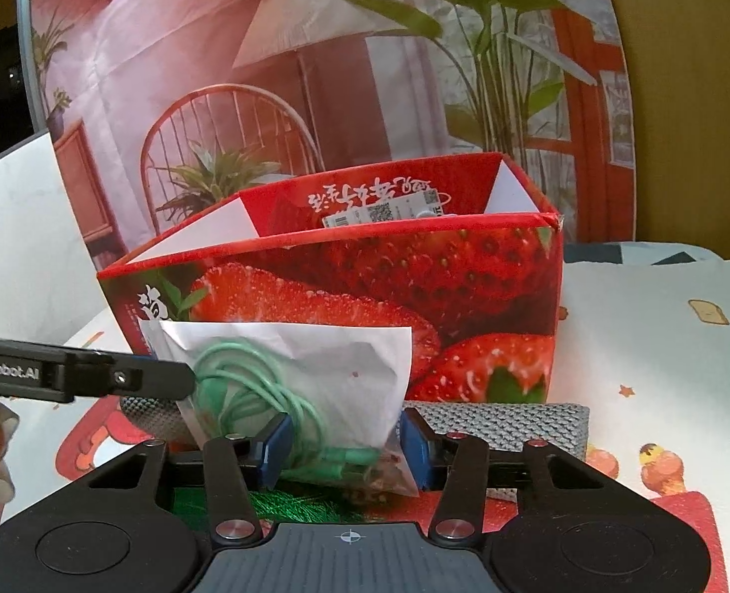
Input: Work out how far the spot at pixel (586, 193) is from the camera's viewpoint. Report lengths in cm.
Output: roughly 49.0cm
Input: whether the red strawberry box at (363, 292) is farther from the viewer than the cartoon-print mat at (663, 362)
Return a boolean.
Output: false
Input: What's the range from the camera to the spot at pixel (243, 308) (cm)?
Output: roughly 20.9cm
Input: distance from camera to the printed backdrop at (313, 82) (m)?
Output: roughly 0.522m
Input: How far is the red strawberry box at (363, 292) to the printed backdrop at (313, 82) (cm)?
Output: roughly 48.5cm
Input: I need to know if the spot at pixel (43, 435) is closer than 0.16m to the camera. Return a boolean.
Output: false
